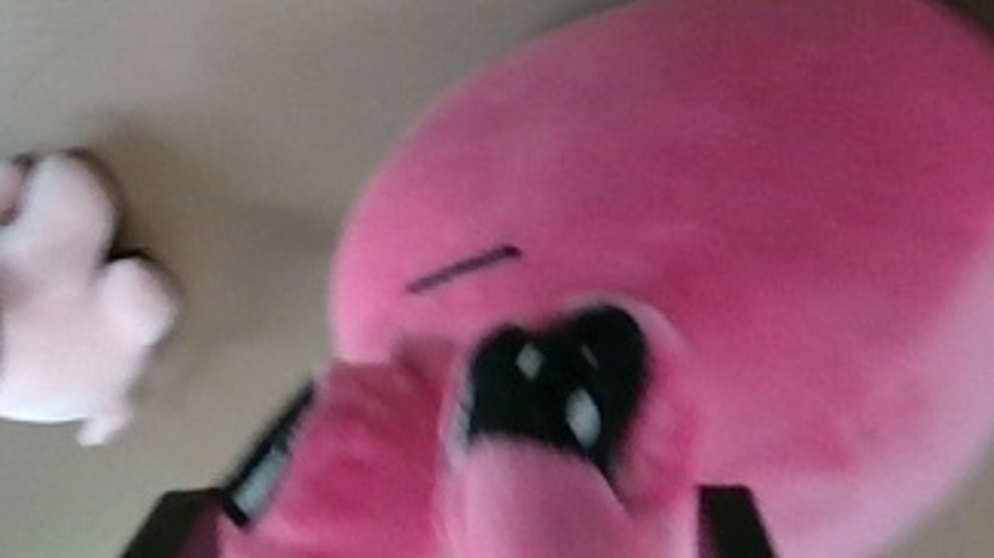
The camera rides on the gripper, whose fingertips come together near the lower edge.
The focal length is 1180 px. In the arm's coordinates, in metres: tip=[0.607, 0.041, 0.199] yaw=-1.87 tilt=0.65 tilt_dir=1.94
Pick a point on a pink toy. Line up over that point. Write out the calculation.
Pink toy: pixel (760, 230)
Where the gripper would land: (472, 516)
Offset right in the picture: about 0.016 m
Offset up in the picture: about 0.013 m
Picture right, in the arm's axes = (cos(yaw), sin(yaw)) = (cos(-1.87), sin(-1.87)) = (-0.295, -0.956)
Picture up, in the arm's axes = (-sin(yaw), cos(yaw)) = (0.956, -0.295)
Move = offset right * picture right + offset up * picture up = 0.016 * (-0.295, -0.956) + 0.013 * (0.956, -0.295) = (0.008, -0.019) m
Target = tip + move = (0.607, 0.041) + (0.008, -0.019) = (0.615, 0.022) m
Distance to move = sqrt(0.008^2 + (-0.019)^2) = 0.021 m
Lined up before the move (within 0.02 m)? 0.021 >= 0.02, so no
